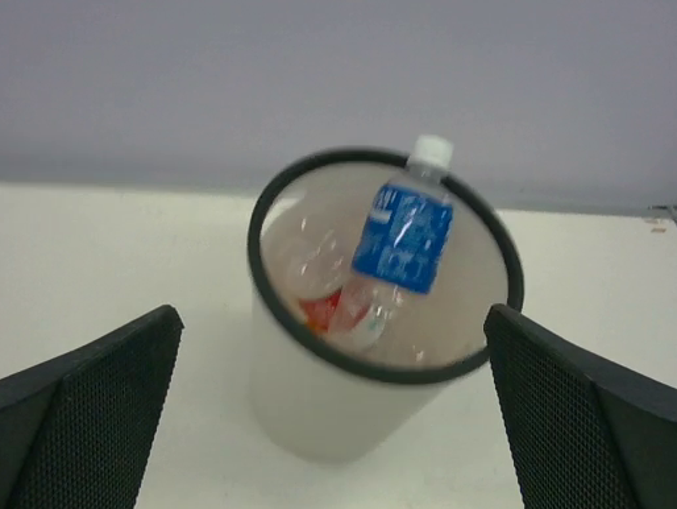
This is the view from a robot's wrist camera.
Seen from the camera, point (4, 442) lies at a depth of 78 millimeters.
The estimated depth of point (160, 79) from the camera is 557 millimeters.
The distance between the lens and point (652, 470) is 69 millimeters.
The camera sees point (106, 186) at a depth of 631 millimeters.
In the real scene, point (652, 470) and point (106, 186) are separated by 660 millimeters, point to point.
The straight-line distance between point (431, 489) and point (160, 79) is 508 millimeters.
